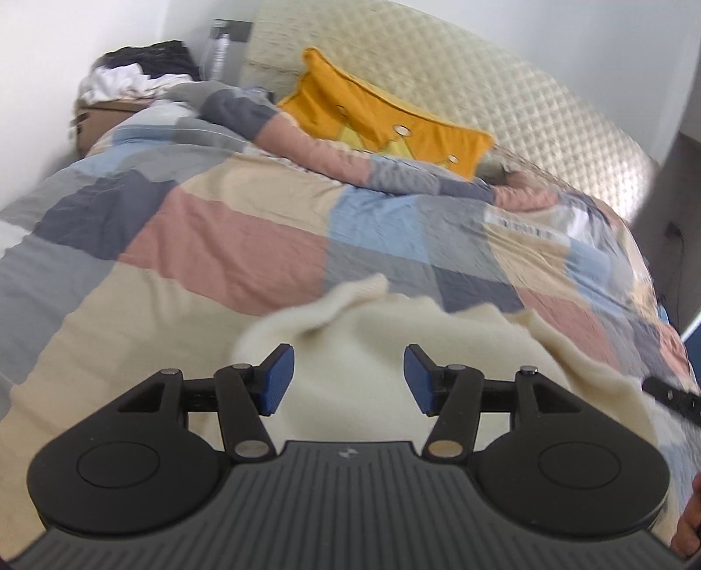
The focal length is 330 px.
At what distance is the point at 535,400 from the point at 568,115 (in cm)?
127.7

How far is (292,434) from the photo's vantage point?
0.704 feet

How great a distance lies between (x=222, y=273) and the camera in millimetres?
347

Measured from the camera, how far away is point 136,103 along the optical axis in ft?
2.330

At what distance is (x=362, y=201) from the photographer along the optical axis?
24.29 inches

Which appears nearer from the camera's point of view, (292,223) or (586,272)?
(292,223)

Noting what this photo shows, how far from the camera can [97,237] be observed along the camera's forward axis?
1.005 feet

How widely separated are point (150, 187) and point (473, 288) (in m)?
0.512

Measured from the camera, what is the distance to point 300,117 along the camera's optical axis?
0.808m

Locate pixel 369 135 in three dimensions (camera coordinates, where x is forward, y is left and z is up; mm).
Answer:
(815, -52, 372)

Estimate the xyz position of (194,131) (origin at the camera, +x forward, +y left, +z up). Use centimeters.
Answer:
(55.8, 30.9, 28.8)

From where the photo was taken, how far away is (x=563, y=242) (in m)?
0.670

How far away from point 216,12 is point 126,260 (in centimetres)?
120.0

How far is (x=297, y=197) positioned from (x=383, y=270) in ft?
0.672

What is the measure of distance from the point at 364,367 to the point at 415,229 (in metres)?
0.363

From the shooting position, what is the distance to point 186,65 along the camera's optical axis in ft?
2.999

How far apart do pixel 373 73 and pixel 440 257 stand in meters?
0.739

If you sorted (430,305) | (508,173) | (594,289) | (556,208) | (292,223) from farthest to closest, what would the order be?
(508,173) > (556,208) > (594,289) > (292,223) > (430,305)

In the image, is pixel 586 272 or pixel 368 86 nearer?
pixel 586 272

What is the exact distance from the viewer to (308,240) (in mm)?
458

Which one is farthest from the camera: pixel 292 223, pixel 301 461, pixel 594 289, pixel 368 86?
pixel 368 86

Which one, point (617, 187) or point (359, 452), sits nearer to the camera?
point (359, 452)

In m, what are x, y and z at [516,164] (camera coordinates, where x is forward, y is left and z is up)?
(1.026, -0.600, 0.400)
